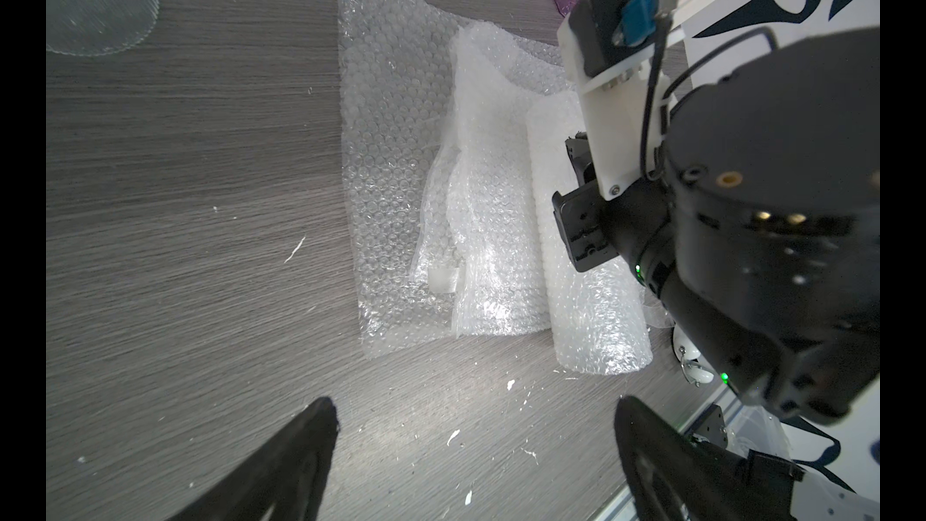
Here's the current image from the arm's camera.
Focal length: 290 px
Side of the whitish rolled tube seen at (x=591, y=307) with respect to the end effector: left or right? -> Right.
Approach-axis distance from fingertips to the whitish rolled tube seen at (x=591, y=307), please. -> 159 millimeters.
